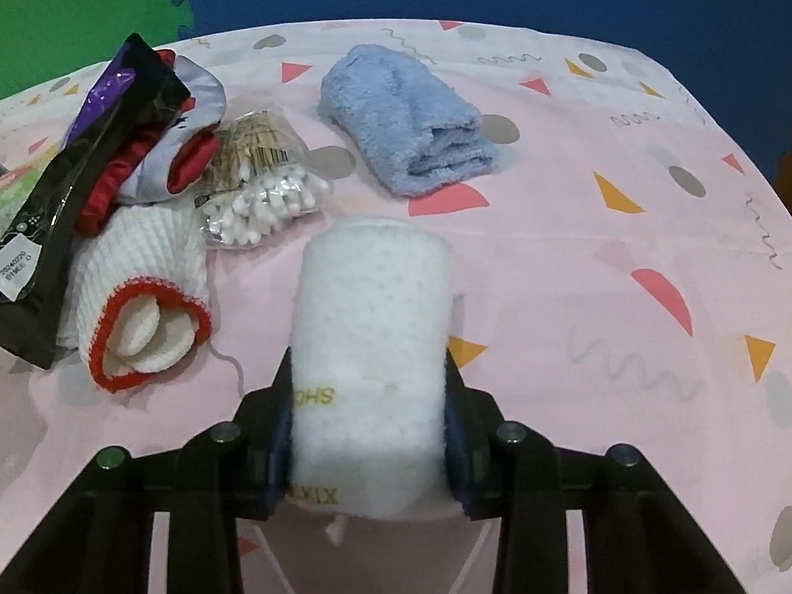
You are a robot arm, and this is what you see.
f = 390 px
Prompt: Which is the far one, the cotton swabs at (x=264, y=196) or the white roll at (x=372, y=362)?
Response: cotton swabs

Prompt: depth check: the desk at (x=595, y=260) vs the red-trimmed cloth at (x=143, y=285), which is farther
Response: desk

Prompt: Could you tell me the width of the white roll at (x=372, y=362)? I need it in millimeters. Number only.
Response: 38

